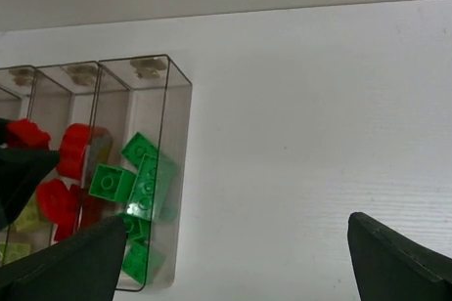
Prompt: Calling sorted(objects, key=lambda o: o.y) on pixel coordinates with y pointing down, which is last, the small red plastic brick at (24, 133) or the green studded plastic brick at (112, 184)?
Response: The green studded plastic brick

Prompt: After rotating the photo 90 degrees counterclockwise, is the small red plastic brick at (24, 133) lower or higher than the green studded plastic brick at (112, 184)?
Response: Lower

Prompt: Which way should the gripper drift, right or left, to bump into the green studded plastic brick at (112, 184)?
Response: Left

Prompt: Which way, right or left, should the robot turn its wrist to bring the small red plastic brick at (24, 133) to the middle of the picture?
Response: Left

